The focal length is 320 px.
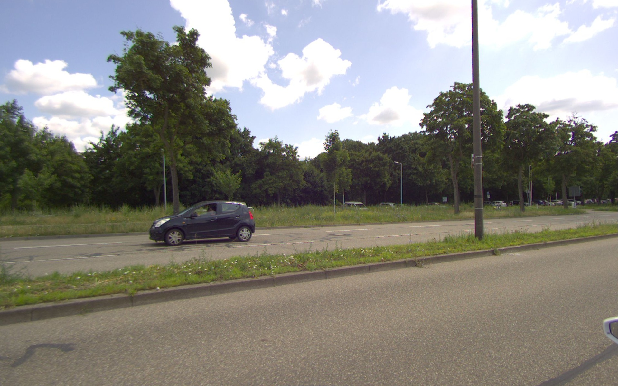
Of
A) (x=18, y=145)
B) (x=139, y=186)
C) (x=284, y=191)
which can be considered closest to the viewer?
(x=18, y=145)

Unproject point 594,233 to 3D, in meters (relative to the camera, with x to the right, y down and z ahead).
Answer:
(10.62, 1.36, 11.89)

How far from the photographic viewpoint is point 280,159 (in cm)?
4172

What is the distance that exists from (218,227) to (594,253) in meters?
11.1

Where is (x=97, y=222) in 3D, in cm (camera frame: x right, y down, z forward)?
(-1072, 129, 1586)

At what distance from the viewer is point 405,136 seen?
73989 millimetres

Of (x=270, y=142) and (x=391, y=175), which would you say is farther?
(x=391, y=175)

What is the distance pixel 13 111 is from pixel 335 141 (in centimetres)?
3071

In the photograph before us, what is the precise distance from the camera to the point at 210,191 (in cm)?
3754

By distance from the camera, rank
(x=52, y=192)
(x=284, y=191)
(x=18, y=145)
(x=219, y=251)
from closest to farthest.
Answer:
(x=219, y=251) → (x=18, y=145) → (x=52, y=192) → (x=284, y=191)

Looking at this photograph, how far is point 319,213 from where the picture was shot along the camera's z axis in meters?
22.1

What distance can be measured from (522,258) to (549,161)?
4628 centimetres

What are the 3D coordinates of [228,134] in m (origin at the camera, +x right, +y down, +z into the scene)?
(-4.98, -3.50, 18.94)

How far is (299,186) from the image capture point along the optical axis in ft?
144

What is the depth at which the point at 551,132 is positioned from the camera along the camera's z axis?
107ft

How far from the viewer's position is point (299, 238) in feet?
38.2

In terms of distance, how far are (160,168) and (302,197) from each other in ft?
78.5

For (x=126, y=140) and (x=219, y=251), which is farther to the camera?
(x=126, y=140)

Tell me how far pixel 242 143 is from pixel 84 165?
1782cm

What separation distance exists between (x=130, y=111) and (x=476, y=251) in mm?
14709

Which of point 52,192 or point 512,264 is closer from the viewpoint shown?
point 512,264

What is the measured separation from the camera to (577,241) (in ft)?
34.5

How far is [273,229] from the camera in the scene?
12.1 m
